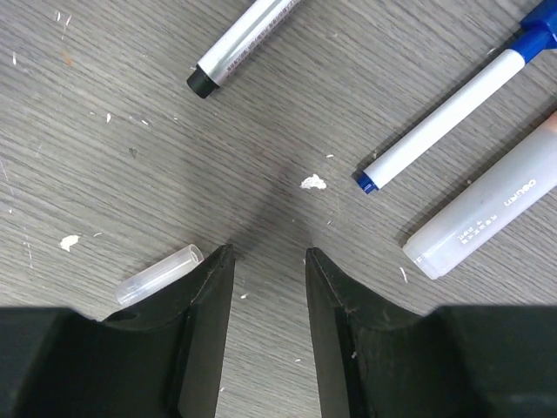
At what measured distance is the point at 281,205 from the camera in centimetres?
14.5

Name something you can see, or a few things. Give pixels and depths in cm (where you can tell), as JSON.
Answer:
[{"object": "grey marker", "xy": [487, 209], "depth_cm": 13.6}, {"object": "black pen", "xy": [248, 39], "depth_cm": 11.2}, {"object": "clear cap", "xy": [159, 274]}, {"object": "blue-and-white pen", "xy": [452, 117], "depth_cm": 12.7}]

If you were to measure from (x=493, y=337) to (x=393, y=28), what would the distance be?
4.76 inches

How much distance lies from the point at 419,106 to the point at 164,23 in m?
0.099

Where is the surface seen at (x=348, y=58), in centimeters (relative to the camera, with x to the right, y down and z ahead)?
(2.7, -5.7, 12.5)

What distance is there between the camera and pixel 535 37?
0.118 metres

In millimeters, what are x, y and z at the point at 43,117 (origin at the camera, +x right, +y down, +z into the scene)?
(-86, -35, 125)

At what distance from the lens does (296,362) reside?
179mm

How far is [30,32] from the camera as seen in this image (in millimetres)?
115

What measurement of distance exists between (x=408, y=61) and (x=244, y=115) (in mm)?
64

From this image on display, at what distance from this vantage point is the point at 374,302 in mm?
85

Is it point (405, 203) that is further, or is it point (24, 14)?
point (405, 203)

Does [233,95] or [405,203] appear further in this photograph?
[405,203]

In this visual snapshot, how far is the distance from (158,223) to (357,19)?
4.31 inches

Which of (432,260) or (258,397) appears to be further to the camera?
(258,397)

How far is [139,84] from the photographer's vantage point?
12.3cm

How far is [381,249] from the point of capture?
6.14 inches

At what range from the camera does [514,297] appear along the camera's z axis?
0.564 feet
